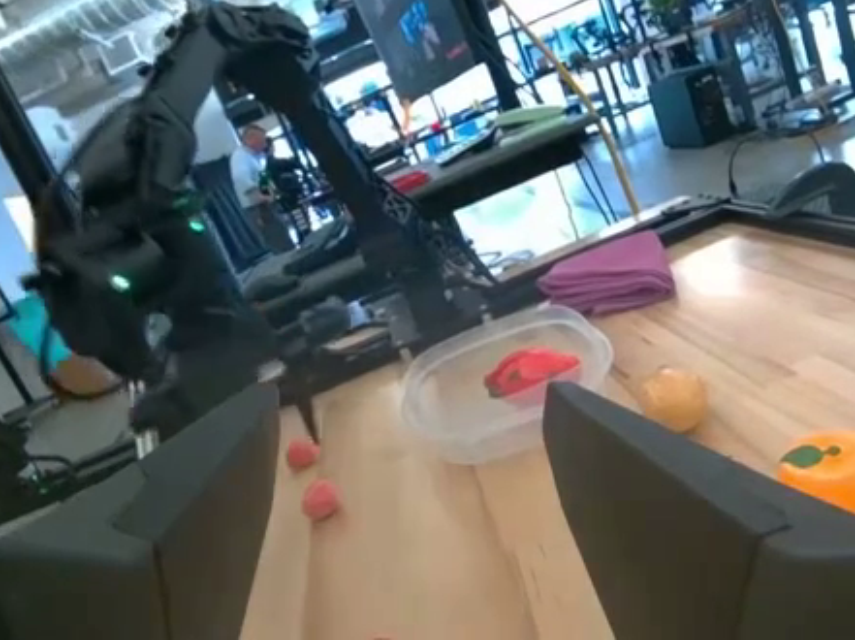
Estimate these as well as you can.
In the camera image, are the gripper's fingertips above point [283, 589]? yes
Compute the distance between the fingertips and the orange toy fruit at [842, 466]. 0.277 m
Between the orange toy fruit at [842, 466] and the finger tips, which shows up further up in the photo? the finger tips
